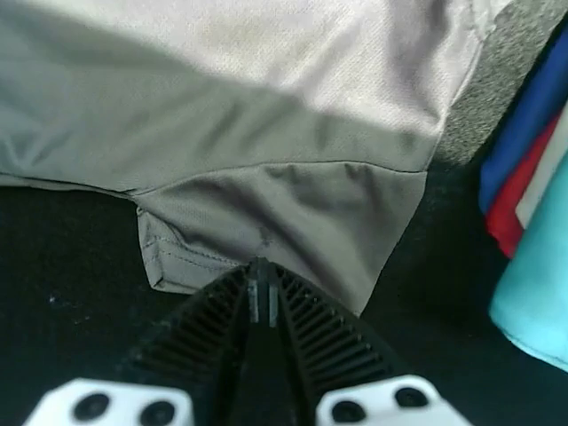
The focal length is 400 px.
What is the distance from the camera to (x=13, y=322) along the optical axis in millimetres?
244

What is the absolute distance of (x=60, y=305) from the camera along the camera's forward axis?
0.24 m

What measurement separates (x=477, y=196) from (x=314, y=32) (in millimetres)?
114

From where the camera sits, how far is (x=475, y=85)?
186mm

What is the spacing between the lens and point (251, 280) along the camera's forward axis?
12.6 centimetres

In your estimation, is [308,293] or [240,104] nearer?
[308,293]

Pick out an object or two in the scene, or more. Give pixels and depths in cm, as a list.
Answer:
- shirt [293, 204]: 19.4 cm

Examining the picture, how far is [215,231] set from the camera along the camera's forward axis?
19.6 cm

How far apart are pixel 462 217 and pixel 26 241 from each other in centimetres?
23.6

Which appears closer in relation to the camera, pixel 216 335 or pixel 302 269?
pixel 216 335

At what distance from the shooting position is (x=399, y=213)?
0.686 feet

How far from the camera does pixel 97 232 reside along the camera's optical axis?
220 mm

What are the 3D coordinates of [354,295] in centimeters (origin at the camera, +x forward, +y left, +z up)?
(22.3, -4.1, -4.9)

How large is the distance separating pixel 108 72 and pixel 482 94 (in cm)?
17.4

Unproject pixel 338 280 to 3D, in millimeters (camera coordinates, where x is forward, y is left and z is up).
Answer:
(218, -32, -40)

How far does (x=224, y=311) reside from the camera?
0.11 m

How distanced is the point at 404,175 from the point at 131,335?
182 millimetres

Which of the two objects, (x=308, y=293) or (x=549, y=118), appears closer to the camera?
(x=308, y=293)
